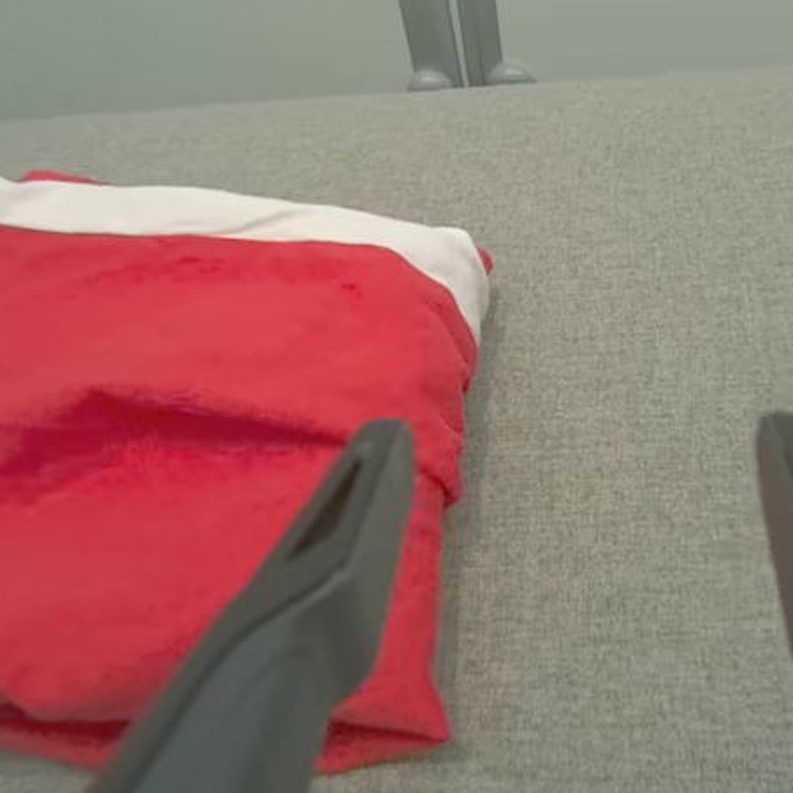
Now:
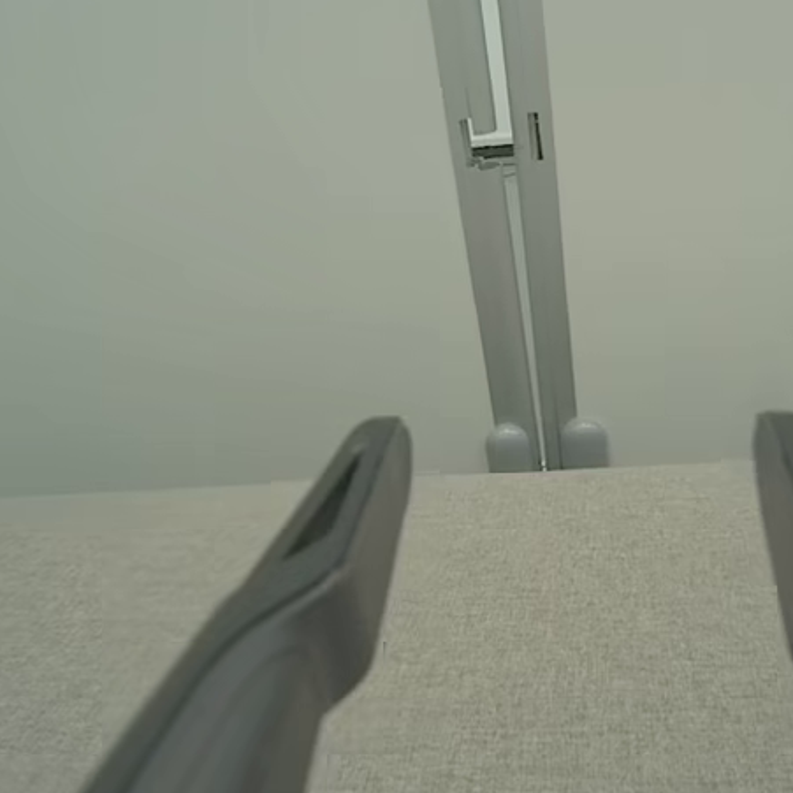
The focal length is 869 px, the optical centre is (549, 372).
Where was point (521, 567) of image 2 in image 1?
[404, 165]
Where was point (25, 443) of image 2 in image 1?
out of view
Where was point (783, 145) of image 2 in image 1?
out of view
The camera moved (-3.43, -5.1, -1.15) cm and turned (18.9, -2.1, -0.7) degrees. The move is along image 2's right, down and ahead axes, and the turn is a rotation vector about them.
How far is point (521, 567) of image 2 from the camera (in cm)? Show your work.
Same point in image 1: (404, 165)
Lens distortion: small
With the camera's turn undone = (404, 165) rotated by (-18.9, 2.1, 0.7) degrees = (440, 455)
Parallax in y = 455 - 567 = -112 px
Pixels from centre = 455 - 372 = 83 px
Depth = (focal length * move down - pixels from centre * move ahead) / parallax = (869 * (-5.1) - 83 * (-1.15)) / (-112) = (-4431.9 - (-95.45)) / (-112) = -4336.45 / (-112) = 38.7 cm
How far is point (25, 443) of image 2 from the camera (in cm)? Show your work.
Same point in image 1: out of view, so can't triangulate
Depth ~ 80.8 cm
